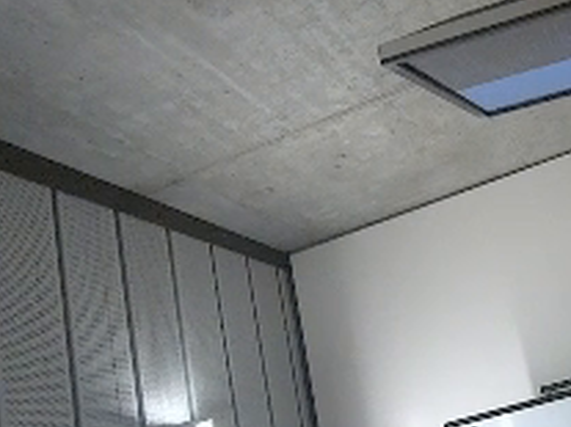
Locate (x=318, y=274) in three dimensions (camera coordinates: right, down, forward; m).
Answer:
(0.148, 0.239, 2.743)

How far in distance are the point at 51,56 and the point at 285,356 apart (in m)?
1.31

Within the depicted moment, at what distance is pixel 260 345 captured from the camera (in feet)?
8.06

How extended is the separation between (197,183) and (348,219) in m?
0.66

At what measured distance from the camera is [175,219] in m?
2.35

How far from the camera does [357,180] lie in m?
2.31

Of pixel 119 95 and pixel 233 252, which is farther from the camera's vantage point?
pixel 233 252

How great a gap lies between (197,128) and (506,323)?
1219mm

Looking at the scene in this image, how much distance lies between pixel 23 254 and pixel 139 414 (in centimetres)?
47.6

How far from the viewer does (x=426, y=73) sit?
94.4 cm

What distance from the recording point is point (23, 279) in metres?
1.82

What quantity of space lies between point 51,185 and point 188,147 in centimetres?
35.9

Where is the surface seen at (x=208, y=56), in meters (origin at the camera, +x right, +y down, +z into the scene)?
(-0.150, -0.326, 1.661)

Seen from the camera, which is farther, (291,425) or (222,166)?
(291,425)

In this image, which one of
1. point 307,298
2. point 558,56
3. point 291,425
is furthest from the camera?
point 307,298

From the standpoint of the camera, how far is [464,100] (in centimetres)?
116.0

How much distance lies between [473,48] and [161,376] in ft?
4.86

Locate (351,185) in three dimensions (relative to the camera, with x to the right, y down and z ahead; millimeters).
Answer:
(250, -94, 2345)

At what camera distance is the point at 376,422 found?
2397 mm

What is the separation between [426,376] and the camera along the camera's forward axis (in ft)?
7.68

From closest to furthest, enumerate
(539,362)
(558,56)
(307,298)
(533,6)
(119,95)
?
1. (533,6)
2. (558,56)
3. (119,95)
4. (539,362)
5. (307,298)

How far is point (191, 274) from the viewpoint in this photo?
7.560ft

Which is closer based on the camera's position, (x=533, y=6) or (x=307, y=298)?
(x=533, y=6)
